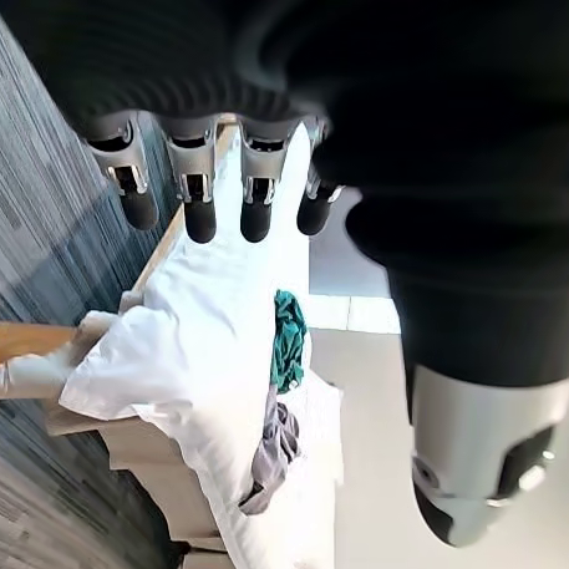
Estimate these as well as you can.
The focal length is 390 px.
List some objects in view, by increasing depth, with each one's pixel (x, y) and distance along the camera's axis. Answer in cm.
1. gray cloth: [278, 446]; 86.1 cm
2. green cloth: [290, 326]; 91.3 cm

